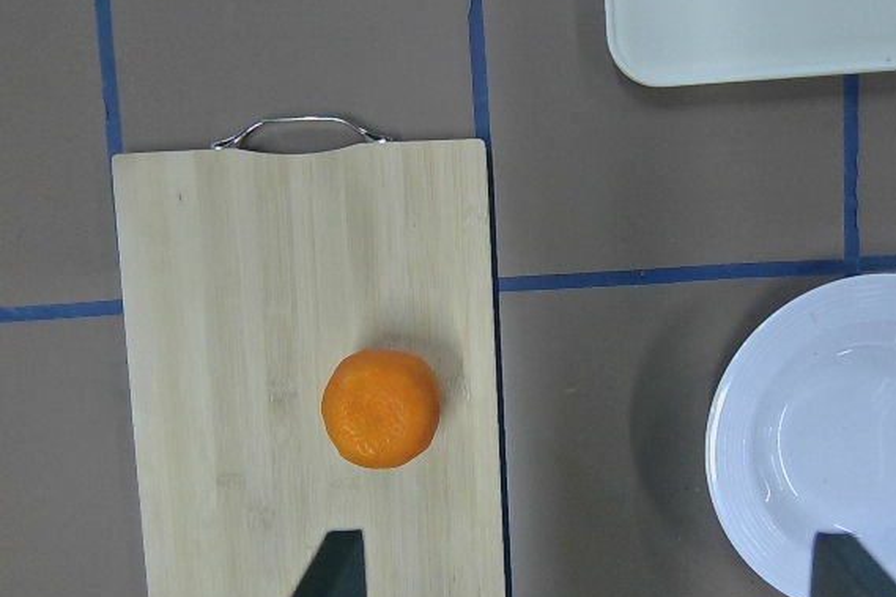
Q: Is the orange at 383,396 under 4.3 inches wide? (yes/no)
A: yes
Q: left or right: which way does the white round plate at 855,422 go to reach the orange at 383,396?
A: left
